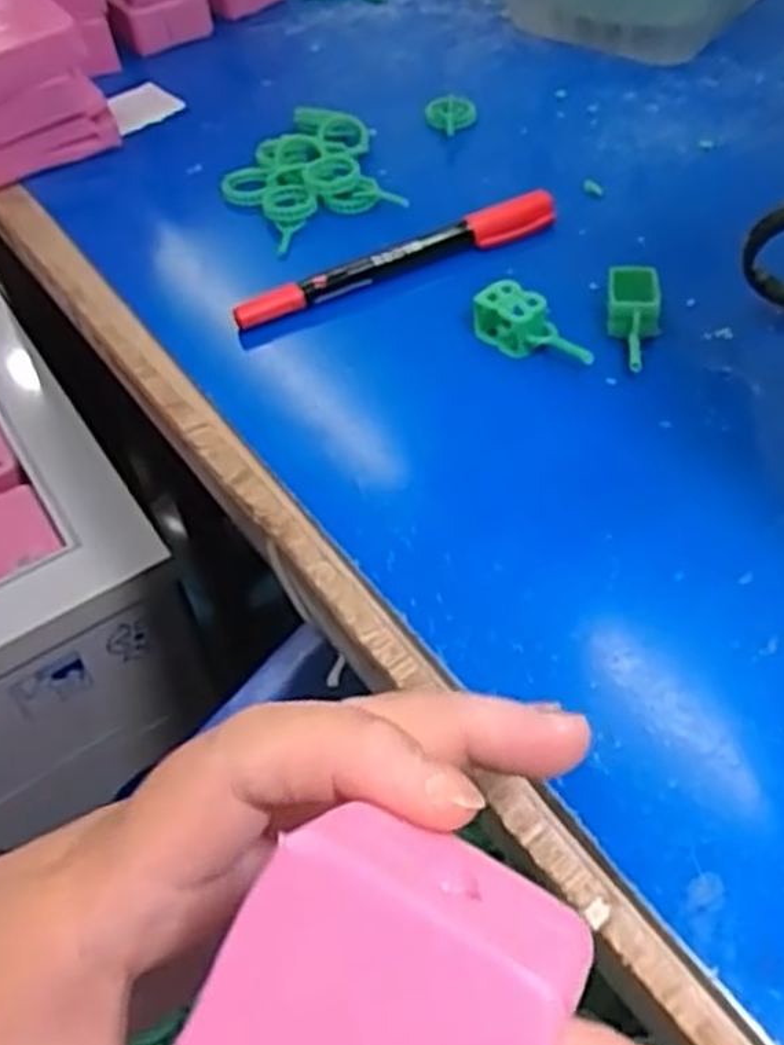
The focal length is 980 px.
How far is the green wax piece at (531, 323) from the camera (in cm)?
35.0
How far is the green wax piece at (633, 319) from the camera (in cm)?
35.2
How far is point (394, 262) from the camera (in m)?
0.381
